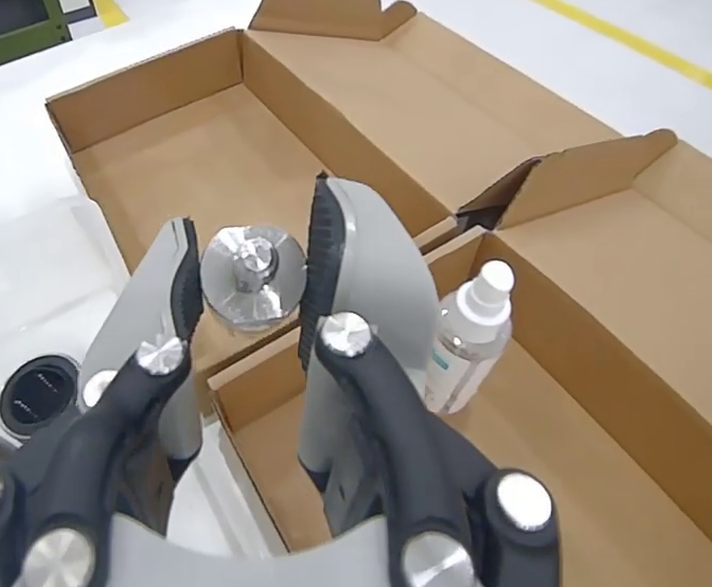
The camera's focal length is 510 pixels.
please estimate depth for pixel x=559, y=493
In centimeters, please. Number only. 33.8
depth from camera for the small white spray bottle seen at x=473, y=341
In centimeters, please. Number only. 27.4
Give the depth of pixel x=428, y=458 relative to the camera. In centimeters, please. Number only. 7.6
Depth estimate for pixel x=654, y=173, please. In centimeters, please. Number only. 47.5
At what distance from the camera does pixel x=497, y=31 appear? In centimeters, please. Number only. 173.6
